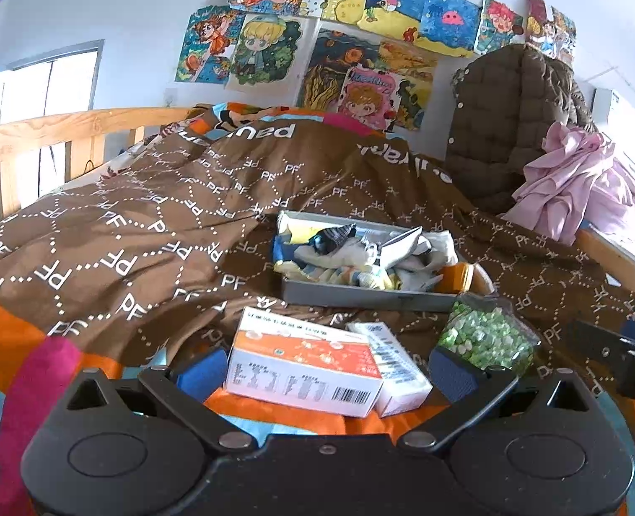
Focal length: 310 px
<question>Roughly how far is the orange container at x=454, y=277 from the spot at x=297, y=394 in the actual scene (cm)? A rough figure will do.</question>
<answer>about 29 cm</answer>
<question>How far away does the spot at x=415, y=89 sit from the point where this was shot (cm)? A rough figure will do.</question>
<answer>about 113 cm</answer>
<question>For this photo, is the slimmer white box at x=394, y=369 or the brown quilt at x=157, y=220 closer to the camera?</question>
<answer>the slimmer white box</answer>
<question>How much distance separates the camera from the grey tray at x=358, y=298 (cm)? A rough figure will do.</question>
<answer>about 40 cm</answer>
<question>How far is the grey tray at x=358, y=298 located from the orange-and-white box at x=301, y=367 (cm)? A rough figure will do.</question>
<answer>about 19 cm</answer>
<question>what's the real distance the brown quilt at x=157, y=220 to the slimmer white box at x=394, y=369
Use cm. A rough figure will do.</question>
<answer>about 34 cm</answer>
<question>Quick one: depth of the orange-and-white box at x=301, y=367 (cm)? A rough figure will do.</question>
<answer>about 23 cm</answer>
